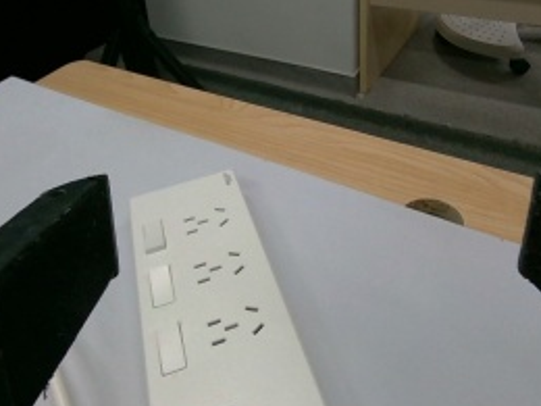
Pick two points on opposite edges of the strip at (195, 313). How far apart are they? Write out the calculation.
Physical size ≈ 8.4 cm
Opposite edges: (141, 330), (279, 289)
Size in pixels = √((279 − 141)² + (330 − 289)²) = 144 px
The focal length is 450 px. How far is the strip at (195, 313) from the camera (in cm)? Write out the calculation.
Distance = focal length × physical size / size in pixels = 450 × 8.4 / 144 = 26.2 cm
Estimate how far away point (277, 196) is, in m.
0.373
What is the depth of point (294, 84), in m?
1.723
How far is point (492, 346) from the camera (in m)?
0.260
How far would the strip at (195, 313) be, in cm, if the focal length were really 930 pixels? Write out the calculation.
Distance = focal length × physical size / size in pixels = 930 × 8.4 / 144 = 54.2 cm
